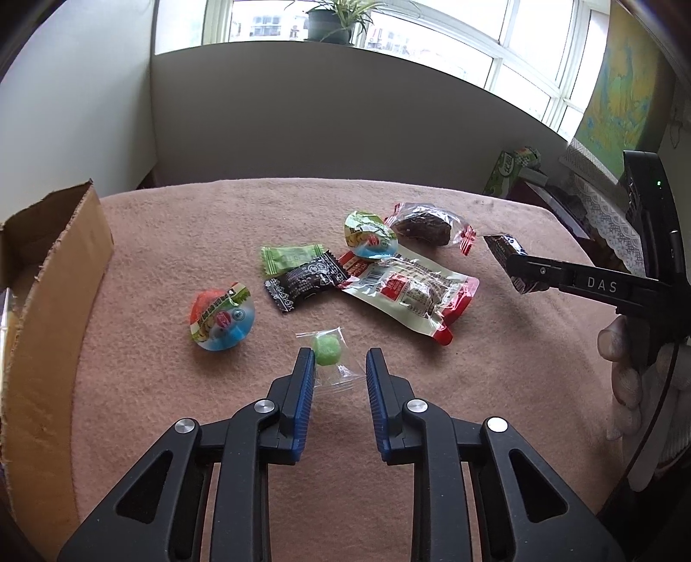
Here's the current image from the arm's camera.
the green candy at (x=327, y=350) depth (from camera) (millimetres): 122
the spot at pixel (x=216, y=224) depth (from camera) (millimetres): 205
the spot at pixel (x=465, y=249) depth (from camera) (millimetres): 209
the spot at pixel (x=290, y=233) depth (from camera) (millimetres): 211
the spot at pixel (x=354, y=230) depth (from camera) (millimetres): 193
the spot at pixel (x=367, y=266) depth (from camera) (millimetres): 197
